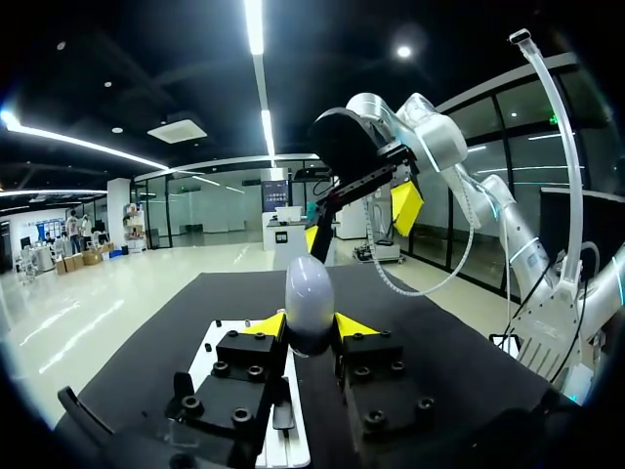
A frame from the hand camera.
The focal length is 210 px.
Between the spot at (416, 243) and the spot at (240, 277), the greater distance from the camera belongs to the spot at (416, 243).
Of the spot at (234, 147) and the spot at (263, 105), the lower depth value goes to the spot at (263, 105).
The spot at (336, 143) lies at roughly 0.2 m from the camera.
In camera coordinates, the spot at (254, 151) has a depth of 4.7 m.
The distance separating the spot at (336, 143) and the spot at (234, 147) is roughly 4.9 m.
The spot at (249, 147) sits 4.4 m from the camera.
